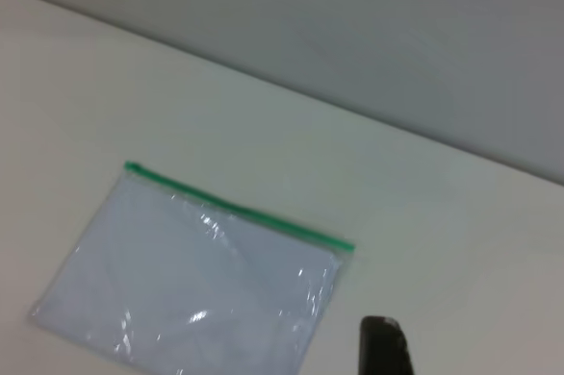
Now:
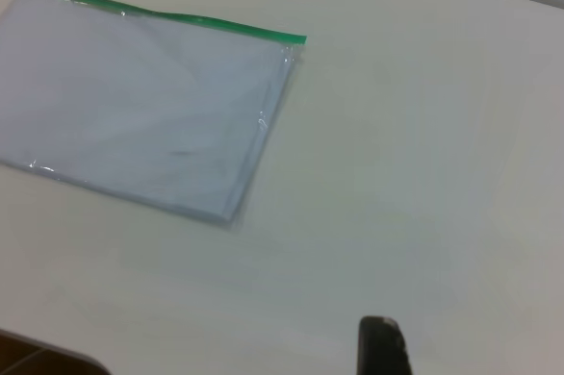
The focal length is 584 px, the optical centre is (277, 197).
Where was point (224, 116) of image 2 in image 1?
[275, 322]
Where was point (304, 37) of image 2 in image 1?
[354, 246]
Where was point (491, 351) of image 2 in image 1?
out of view
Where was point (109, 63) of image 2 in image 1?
[186, 260]
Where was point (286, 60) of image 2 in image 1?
[335, 266]
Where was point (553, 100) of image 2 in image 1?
out of view
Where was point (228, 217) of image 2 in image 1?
out of view
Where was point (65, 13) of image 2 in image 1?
[156, 207]
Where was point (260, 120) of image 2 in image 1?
[304, 329]
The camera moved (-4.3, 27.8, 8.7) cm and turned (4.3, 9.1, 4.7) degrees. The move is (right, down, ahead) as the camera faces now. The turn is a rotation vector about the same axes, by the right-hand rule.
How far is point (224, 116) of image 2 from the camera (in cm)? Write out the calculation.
Match in image 1: (275, 322)
Lens distortion: small
Without the rotation = (275, 322) rotated by (-4.3, -9.1, -4.7) degrees = (193, 374)
Shift in y = 374 − 116 = 258 px
Pixels from centre = 374 − 197 = 177 px
Depth = (focal length × move down − pixels from centre × move ahead) / shift = (584 × 27.8 − 177 × 8.7) / 258 = (16235.2 − 1539.9) / 258 = 14695.3 / 258 = 57.0 cm
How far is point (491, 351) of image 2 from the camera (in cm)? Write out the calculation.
Match in image 1: out of view, so can't triangulate
Depth by eye ≈ 46.9 cm
